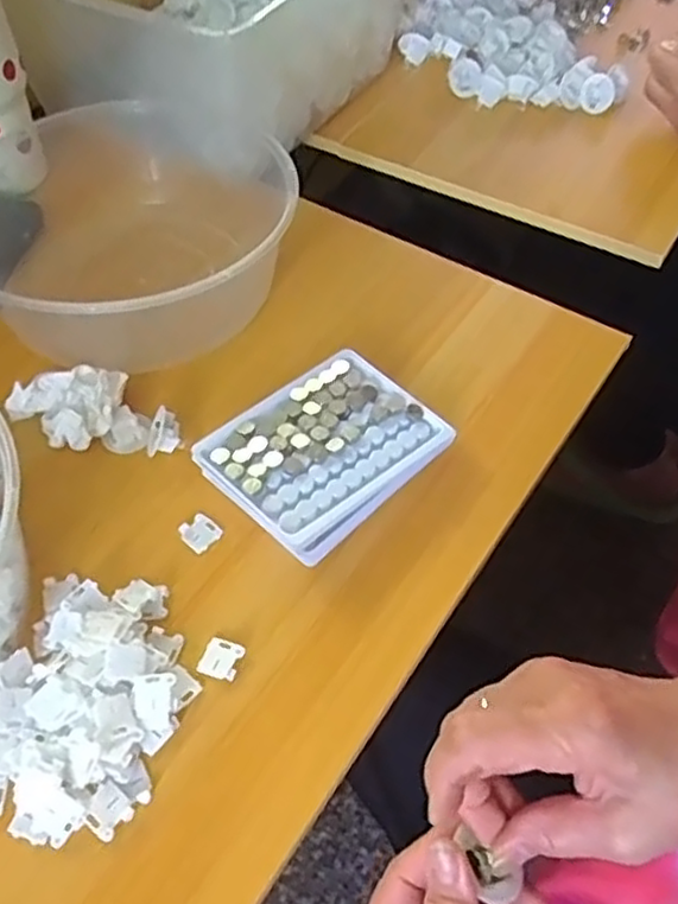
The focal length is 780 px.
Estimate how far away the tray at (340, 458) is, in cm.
47.1
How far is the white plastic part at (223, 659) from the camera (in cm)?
40.9
